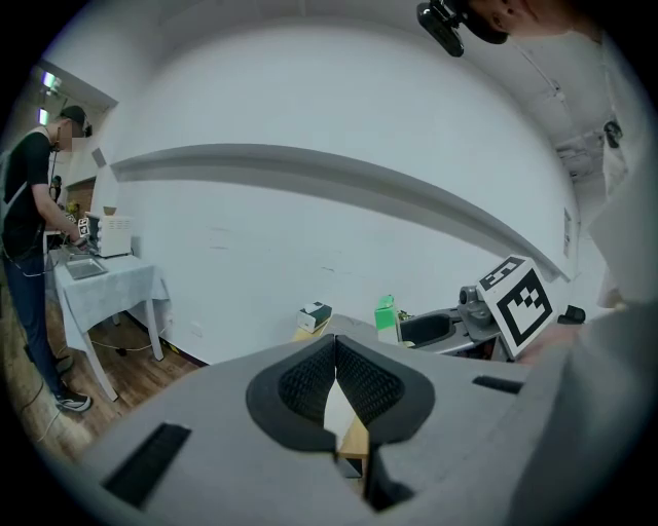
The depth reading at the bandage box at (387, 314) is 15.0 centimetres.
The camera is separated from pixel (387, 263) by 76.1 centimetres.
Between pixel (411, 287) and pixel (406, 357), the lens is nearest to pixel (406, 357).
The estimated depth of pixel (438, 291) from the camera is 78.2 centimetres.
